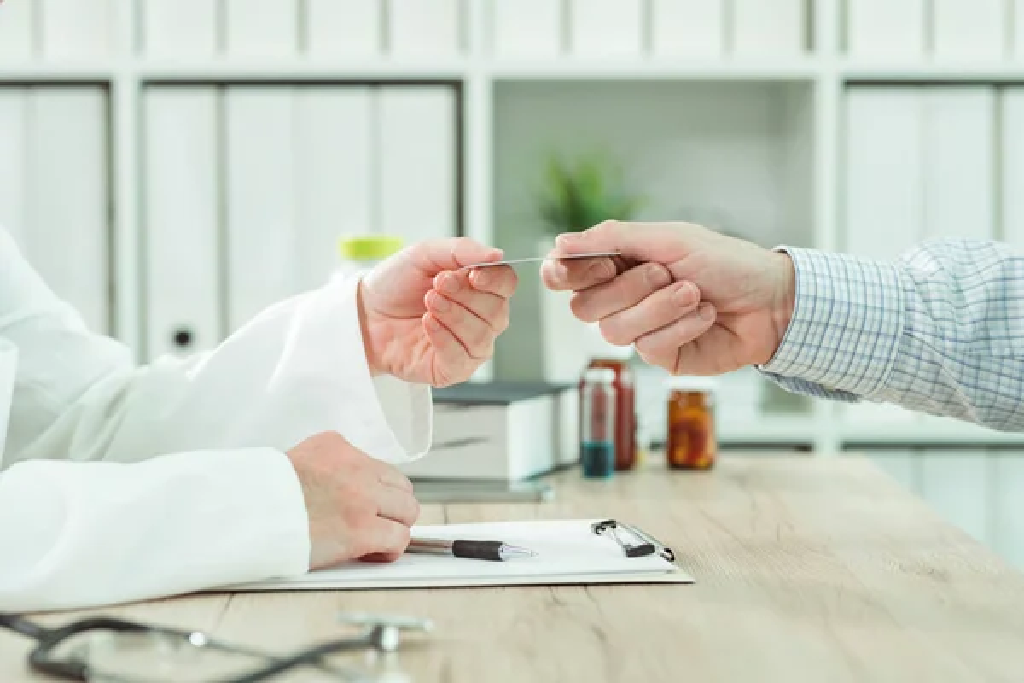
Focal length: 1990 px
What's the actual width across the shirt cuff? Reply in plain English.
The span of the shirt cuff from edge to edge is 66mm.

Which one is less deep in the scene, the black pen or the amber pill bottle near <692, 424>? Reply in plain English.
Of the two, the black pen and the amber pill bottle near <692, 424>, the one nearest the camera is the black pen.

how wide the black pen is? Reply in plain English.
In reality, the black pen is 9mm wide.

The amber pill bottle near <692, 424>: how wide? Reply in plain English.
The width across the amber pill bottle near <692, 424> works out to 35mm.

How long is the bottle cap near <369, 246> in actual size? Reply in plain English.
Along its longest axis, the bottle cap near <369, 246> measures 51mm.

